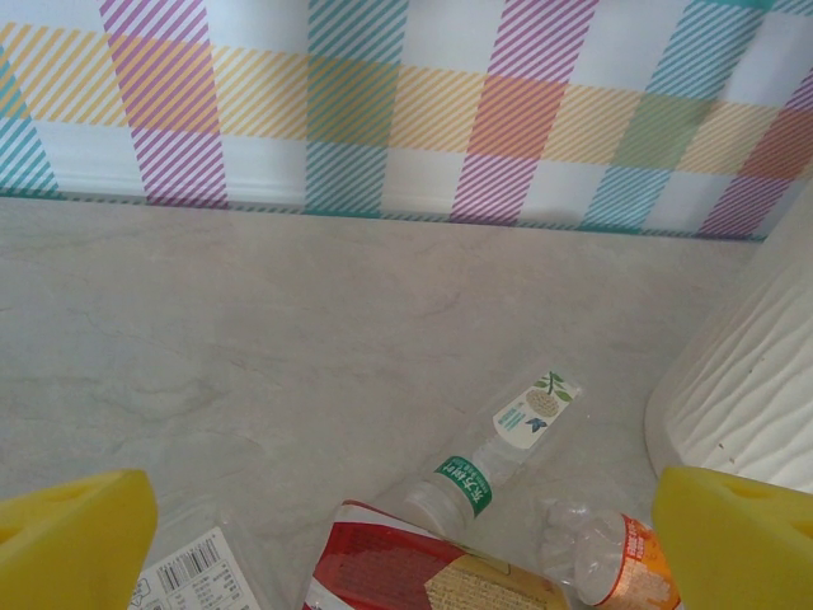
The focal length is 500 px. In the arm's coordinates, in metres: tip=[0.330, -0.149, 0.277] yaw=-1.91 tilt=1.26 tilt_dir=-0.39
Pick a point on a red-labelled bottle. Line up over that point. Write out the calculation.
Red-labelled bottle: pixel (633, 571)
Where the gripper would land: below the image
Offset right in the image: about 0.173 m
Offset up in the image: about 0.059 m
Image right, in the arm's axes = (cos(yaw), sin(yaw)) = (cos(-1.91), sin(-1.91)) = (-0.333, -0.943)
Image up, in the arm's axes = (-sin(yaw), cos(yaw)) = (0.943, -0.333)
Move = offset right * image right + offset up * image up = 0.173 * (-0.333, -0.943) + 0.059 * (0.943, -0.333) = (-0.002, -0.183) m
New position = tip + move = (0.330, -0.149) + (-0.002, -0.183) = (0.328, -0.332) m
Length of the move = sqrt((-0.002)^2 + (-0.183)^2) = 0.183 m
Already lined up (within 0.02 m)? 0.183 >= 0.02, so no
